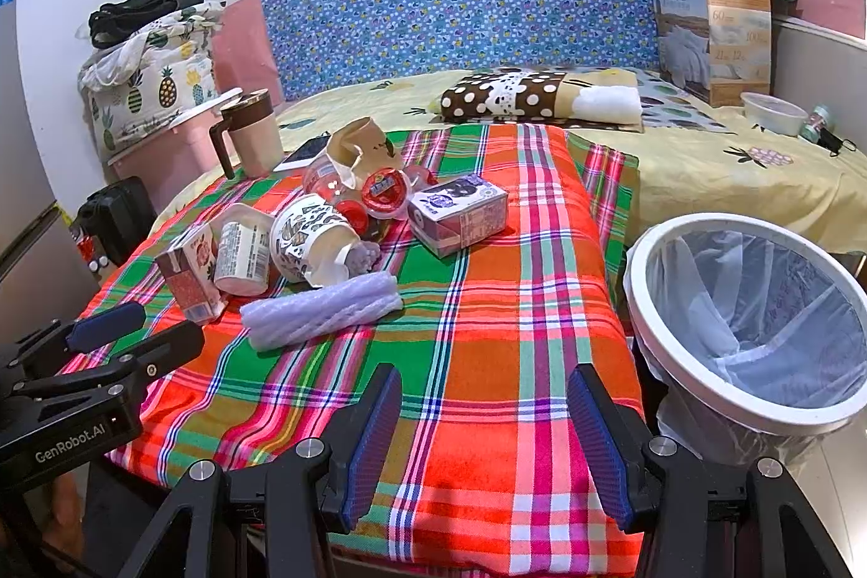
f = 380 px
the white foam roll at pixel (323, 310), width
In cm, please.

3.0

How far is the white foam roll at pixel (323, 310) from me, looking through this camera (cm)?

23.4

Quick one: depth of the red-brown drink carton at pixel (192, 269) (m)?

0.237

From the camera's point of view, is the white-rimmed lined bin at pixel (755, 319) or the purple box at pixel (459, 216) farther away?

white-rimmed lined bin

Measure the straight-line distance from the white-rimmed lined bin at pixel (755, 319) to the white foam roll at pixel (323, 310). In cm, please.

42.6

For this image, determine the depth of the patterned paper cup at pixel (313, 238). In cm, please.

23.8

